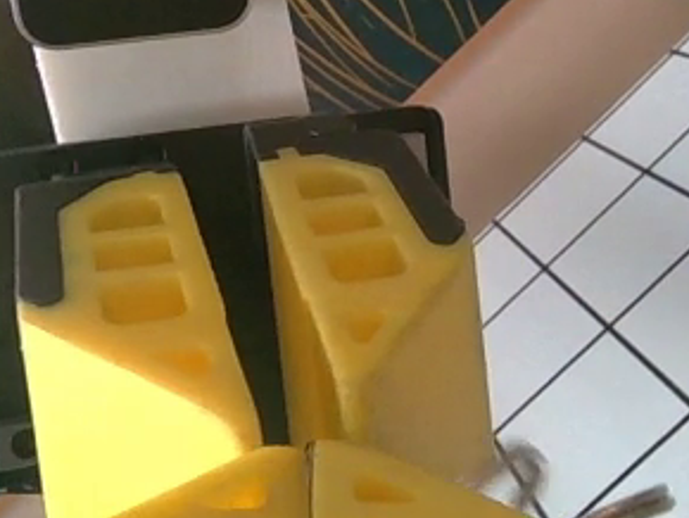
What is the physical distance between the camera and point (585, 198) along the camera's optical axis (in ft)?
2.350

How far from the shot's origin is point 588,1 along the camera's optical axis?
0.801m

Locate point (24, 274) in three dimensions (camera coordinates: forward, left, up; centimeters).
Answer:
(12.3, 4.2, -0.2)

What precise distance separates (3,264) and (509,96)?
0.697 m

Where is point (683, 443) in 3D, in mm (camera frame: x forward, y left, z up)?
(505, -173, -93)

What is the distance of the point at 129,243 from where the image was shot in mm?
132

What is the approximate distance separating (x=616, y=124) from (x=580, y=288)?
17.5 centimetres

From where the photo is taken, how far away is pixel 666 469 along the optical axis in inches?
19.73

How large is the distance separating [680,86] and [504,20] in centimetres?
15.6

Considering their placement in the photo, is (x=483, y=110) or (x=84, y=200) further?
(x=483, y=110)

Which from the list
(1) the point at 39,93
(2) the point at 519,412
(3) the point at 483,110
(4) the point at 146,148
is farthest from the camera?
(3) the point at 483,110

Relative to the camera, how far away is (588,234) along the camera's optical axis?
68.4cm

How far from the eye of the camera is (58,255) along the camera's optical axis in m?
0.128

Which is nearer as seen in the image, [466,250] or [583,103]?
[466,250]

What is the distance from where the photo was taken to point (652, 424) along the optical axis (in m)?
0.527

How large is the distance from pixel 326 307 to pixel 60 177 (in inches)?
2.82

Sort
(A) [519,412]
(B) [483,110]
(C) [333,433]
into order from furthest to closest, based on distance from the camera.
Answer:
(B) [483,110]
(A) [519,412]
(C) [333,433]

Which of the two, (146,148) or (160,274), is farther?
(146,148)

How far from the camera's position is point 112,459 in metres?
0.112

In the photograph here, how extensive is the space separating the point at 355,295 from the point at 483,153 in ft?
2.387

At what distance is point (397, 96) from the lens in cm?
79.8

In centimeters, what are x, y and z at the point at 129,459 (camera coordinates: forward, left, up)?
(11.1, 2.5, -2.3)
